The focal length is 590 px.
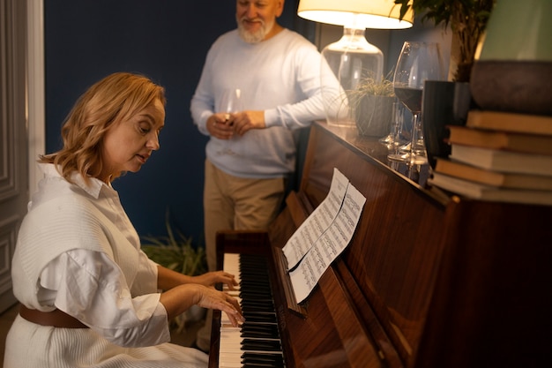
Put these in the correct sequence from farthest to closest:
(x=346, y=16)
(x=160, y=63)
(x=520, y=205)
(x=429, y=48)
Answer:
(x=160, y=63), (x=346, y=16), (x=429, y=48), (x=520, y=205)

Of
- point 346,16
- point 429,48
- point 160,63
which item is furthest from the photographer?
point 160,63

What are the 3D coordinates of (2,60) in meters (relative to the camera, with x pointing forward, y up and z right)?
(3.20, 0.67, -1.50)

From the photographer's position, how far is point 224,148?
9.66 feet

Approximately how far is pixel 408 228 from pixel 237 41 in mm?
2132

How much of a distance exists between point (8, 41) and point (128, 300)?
2389mm

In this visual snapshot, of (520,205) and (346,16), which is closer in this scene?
(520,205)

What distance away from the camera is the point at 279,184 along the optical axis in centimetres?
297

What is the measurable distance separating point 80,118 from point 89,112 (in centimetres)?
3

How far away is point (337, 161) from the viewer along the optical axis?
74.5 inches

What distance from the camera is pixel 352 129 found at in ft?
7.21

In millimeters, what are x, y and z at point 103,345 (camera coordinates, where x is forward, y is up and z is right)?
(1572, -433, -462)

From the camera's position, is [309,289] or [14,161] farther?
[14,161]

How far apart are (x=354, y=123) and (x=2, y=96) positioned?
2091mm

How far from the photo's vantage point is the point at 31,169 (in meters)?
3.72

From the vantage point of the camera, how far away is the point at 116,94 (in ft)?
5.25

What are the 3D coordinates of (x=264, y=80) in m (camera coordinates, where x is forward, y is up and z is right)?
(2.92, 0.51, -0.05)

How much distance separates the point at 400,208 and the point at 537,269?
0.36 meters

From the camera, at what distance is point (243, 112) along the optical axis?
109 inches

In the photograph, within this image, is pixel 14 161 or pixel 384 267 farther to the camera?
pixel 14 161

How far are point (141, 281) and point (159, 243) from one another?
6.85 ft

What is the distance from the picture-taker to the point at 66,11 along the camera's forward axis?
3680mm

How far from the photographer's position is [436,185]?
1.04 metres
